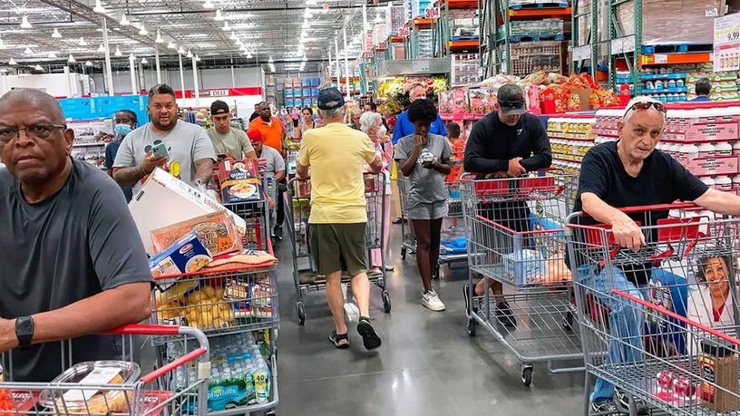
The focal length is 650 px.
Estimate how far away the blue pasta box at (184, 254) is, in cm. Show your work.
Endpoints: (153, 276), (204, 244)
Actual span ≈ 27.9 cm
Span in pixels = sqrt((204 - 153)^2 + (276 - 244)^2) = 60 px
Distance from the camera = focal length * actual span / span in pixels = 650 * 27.9 / 60 = 302.2 cm
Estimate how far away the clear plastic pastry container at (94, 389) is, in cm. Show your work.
Endpoints: (40, 393), (133, 393)
Actual span ≈ 20.5 cm
Span in pixels = 133 - 40 = 93 px
Distance from the camera = focal length * actual span / span in pixels = 650 * 20.5 / 93 = 143.3 cm
